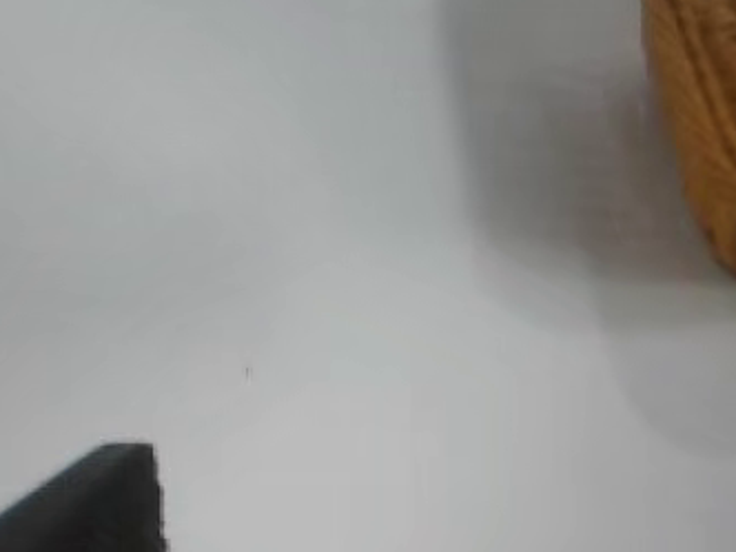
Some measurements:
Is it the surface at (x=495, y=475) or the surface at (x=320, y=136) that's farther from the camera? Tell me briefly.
The surface at (x=320, y=136) sits farther back.
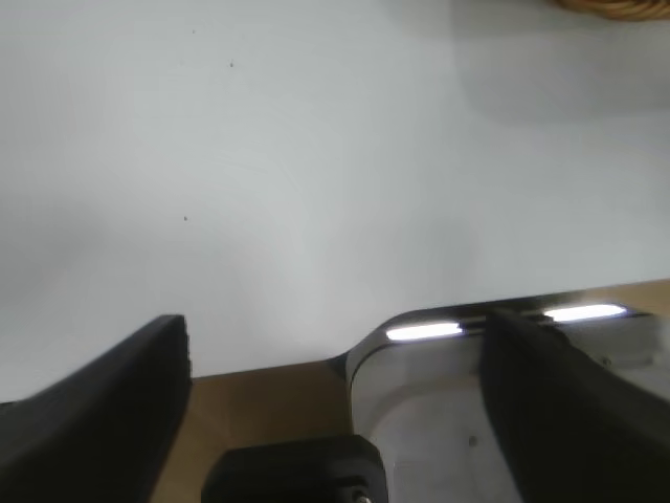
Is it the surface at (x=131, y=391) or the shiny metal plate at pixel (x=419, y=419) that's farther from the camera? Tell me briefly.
The shiny metal plate at pixel (x=419, y=419) sits farther back.
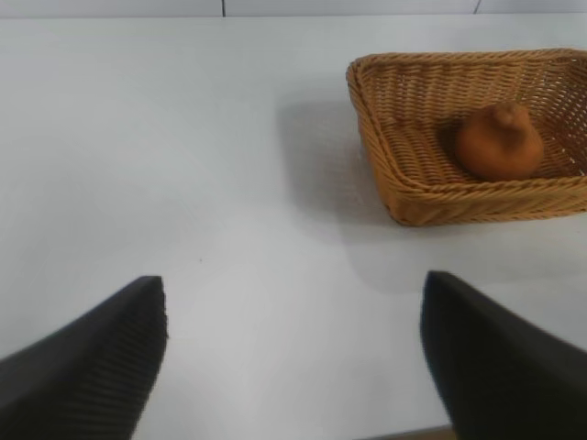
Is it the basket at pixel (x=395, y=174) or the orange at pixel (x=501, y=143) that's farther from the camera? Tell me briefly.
The orange sits farther back.
